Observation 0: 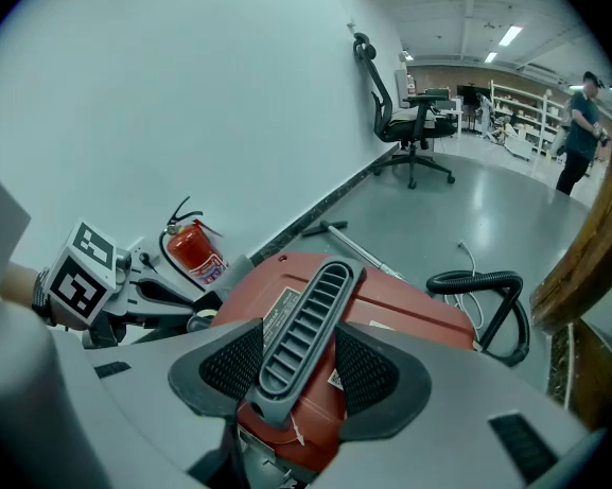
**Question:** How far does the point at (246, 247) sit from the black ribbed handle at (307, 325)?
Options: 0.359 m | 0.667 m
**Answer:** 0.667 m

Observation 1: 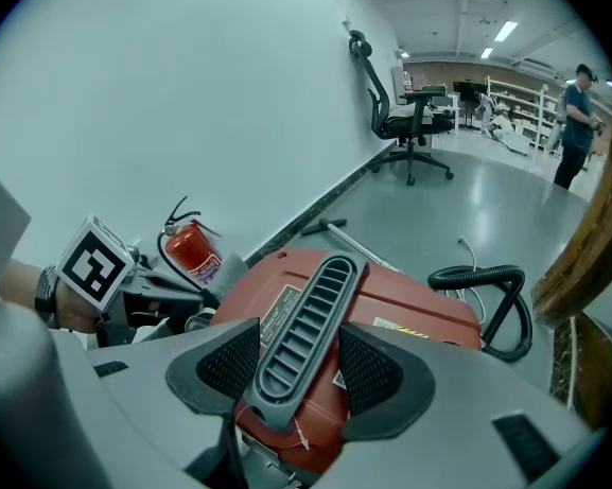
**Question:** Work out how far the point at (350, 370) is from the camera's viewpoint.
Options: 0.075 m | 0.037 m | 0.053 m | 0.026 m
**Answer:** 0.075 m

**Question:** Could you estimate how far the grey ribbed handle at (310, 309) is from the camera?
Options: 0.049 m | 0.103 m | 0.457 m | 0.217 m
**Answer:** 0.103 m

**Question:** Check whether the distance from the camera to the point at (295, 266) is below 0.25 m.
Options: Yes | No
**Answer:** Yes

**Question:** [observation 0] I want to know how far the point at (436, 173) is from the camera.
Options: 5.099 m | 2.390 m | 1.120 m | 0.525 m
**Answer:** 1.120 m

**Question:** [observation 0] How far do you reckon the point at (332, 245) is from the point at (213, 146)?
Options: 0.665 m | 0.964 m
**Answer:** 0.665 m

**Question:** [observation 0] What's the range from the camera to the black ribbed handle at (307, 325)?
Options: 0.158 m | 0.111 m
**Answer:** 0.111 m

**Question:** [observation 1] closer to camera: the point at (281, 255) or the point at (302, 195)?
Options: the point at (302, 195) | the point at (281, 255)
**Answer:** the point at (281, 255)

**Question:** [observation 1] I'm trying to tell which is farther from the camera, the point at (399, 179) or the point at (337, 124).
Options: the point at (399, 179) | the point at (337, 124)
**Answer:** the point at (399, 179)

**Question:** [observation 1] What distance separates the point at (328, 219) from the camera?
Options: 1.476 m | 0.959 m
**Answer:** 0.959 m

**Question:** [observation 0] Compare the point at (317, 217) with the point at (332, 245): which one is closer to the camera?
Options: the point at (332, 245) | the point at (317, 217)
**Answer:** the point at (332, 245)

